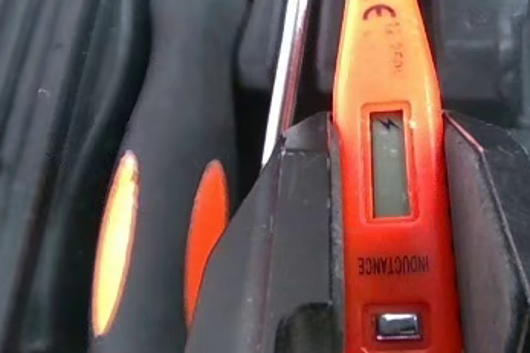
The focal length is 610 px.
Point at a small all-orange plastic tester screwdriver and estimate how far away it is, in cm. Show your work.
Position in the image: (387, 193)
Opposite edges: (339, 139), (442, 135)
Span in the image = √((442 - 339)² + (139 - 135)²) = 103 px
Real span ≈ 1.5 cm
Depth = focal length · real span / span in the image = 610 · 1.5 / 103 = 8.9 cm
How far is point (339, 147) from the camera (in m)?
0.088
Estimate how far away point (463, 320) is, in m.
0.077
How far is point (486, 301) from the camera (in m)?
0.067
